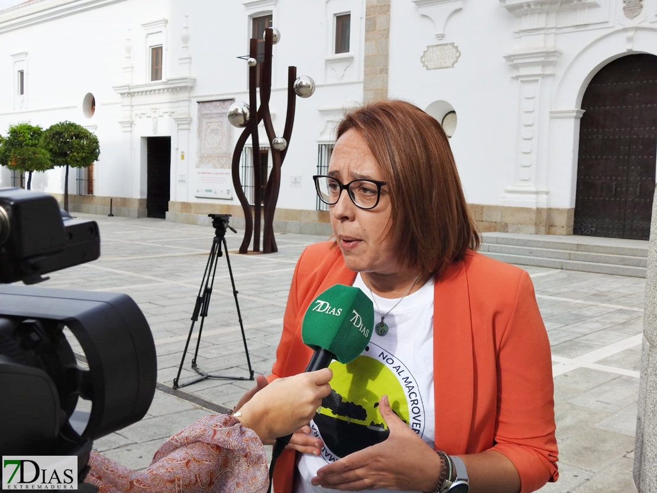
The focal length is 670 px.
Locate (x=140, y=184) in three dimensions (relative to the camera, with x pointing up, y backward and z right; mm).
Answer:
(2096, -22625, -6338)

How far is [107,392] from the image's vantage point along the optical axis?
92cm

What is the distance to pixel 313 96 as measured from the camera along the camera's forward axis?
17.7m

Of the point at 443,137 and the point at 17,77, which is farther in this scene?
the point at 17,77

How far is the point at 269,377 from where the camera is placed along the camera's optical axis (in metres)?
1.88

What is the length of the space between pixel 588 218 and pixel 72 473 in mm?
13811

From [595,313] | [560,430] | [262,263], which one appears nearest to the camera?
[560,430]

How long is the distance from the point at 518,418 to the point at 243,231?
1704cm

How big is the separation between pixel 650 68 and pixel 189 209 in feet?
43.8

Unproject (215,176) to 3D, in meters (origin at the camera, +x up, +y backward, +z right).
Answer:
(2.08, -19.81, -3.35)

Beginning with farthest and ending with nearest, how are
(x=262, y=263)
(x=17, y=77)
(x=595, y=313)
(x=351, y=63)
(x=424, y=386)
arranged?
(x=17, y=77)
(x=351, y=63)
(x=262, y=263)
(x=595, y=313)
(x=424, y=386)

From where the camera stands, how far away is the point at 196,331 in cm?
638

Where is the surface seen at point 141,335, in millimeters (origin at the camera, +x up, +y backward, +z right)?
(-131, -980, -273)

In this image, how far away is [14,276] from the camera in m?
0.78

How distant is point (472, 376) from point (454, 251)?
33 cm

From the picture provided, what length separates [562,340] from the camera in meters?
6.31

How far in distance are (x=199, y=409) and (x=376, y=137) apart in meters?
3.06

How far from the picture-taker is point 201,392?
4590 mm

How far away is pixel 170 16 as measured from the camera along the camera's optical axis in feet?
69.5

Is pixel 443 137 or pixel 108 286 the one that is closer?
pixel 443 137

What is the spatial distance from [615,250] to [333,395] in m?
10.7

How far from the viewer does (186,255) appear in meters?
12.4

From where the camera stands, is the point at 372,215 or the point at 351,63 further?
the point at 351,63
